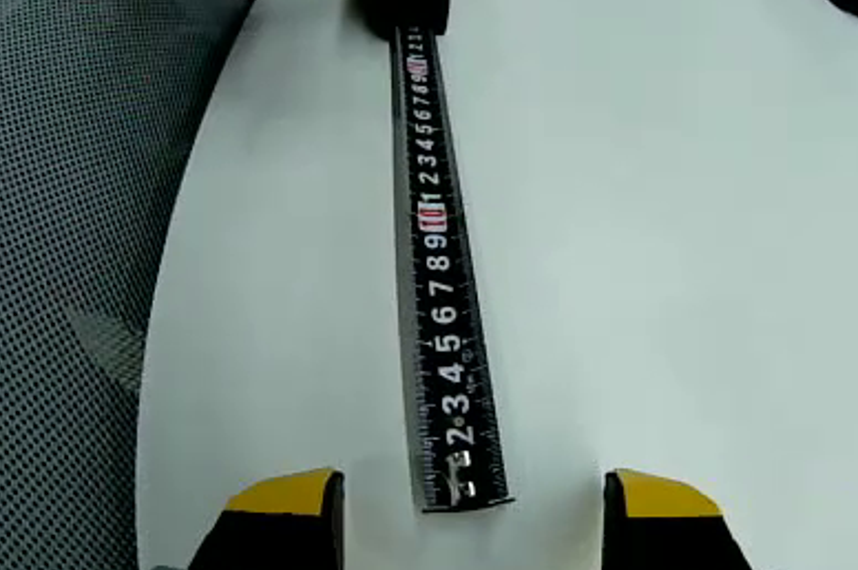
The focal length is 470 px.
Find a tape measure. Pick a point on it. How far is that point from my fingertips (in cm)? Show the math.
Where the fingertips would meet: at (486, 453), depth ~ 12.5 cm
Tape measure: at (456, 449), depth ~ 12.4 cm
Ahead = object depth - fingertip depth = 12.4 - 12.5 = -0.1 cm
Right of the fingertips ~ -0.9 cm
Down from the fingertips ~ -0.2 cm
Straight-line distance = sqrt(ahead**2 + right**2 + down**2) = sqrt((-0.1)**2 + (-0.9)**2 + (-0.2)**2) = 0.9 cm
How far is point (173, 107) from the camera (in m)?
0.24
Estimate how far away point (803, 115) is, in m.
0.22
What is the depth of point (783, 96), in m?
0.23
